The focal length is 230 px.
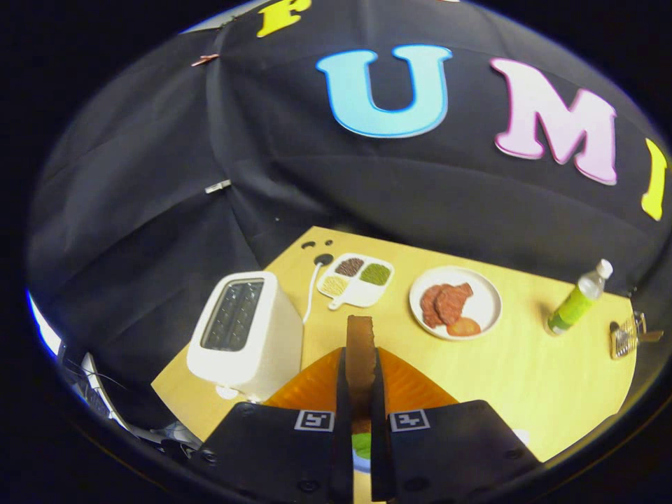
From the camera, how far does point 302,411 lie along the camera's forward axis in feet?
0.212

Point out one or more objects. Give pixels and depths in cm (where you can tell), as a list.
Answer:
- bottle (577,299)
- divided dish (357,281): 51.7 cm
- plate (486,301): 40.4 cm
- table (539,378)
- orange tray (413,388): 8.5 cm
- toaster (245,336): 26.9 cm

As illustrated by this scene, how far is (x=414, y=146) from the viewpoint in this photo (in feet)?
1.503

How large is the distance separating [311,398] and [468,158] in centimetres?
54.0

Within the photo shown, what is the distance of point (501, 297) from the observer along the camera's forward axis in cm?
41.0

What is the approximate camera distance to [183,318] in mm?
739

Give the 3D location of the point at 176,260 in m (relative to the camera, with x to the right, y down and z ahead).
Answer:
(-0.606, 0.026, 0.711)

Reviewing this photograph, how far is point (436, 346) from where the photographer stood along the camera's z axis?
0.359m

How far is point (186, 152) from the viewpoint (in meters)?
0.643

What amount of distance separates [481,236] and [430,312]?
0.285m

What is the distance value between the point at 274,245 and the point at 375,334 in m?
0.711

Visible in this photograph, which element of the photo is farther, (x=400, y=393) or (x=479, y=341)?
(x=479, y=341)

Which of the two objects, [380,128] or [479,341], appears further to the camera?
[380,128]

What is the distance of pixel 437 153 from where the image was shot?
0.439m

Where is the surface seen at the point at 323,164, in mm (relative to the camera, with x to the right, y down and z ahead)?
(-44, -296, 637)

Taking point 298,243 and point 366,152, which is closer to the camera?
point 366,152

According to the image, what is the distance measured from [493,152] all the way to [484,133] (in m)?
0.054

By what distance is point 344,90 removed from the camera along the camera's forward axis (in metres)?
0.429
